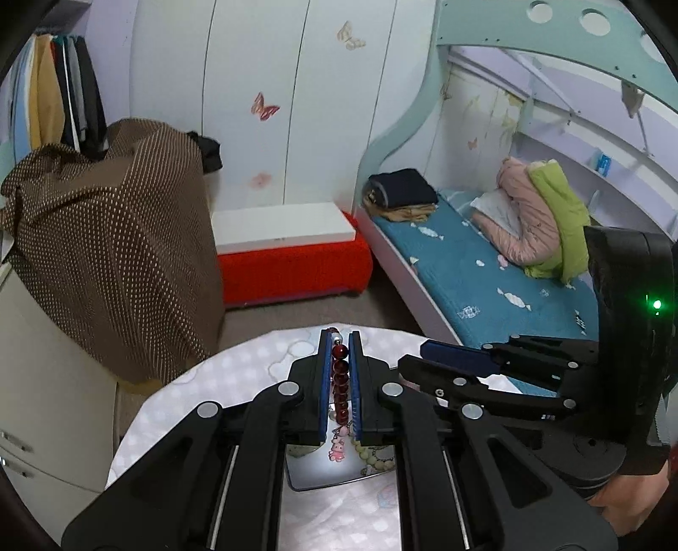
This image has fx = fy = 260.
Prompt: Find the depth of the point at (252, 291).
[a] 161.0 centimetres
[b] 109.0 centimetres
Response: b

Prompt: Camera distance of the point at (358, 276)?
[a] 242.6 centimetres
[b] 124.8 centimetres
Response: b

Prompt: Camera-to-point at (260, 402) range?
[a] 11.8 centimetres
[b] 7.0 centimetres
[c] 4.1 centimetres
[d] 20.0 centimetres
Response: b

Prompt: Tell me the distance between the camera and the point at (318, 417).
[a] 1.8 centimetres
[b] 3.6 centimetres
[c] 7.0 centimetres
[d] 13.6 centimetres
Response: c

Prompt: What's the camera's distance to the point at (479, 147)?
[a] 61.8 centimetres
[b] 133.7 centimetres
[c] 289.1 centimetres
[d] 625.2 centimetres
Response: b

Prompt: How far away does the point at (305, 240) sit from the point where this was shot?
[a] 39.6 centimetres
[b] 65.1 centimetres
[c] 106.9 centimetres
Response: c

